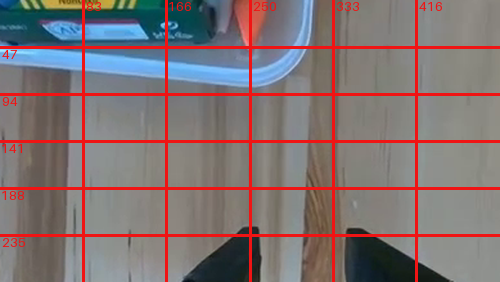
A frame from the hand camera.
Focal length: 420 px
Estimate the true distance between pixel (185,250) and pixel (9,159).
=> 7.2 centimeters
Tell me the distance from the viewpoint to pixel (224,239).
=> 15.3 centimeters
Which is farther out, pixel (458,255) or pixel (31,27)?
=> pixel (458,255)
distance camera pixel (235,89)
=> 15.4 centimeters
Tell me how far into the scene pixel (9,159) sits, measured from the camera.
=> 15.5 centimeters
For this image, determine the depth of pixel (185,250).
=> 15.4 centimeters
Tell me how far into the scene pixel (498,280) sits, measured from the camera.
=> 15.5 centimeters
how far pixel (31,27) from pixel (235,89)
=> 6.7 centimeters
